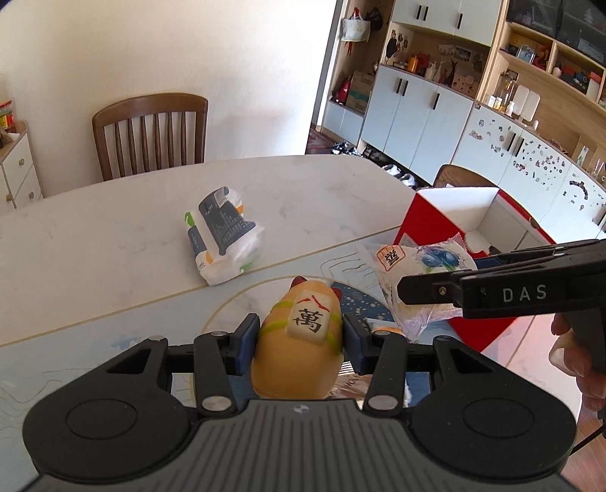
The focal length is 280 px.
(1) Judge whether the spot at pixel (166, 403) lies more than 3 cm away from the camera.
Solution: Yes.
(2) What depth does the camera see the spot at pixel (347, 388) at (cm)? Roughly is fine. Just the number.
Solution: 21
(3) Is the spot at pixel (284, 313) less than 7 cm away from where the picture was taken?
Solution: No.
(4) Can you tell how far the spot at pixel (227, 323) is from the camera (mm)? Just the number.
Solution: 283
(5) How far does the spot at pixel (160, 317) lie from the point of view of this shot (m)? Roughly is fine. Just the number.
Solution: 0.27
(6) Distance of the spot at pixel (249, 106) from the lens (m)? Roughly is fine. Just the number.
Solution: 1.10
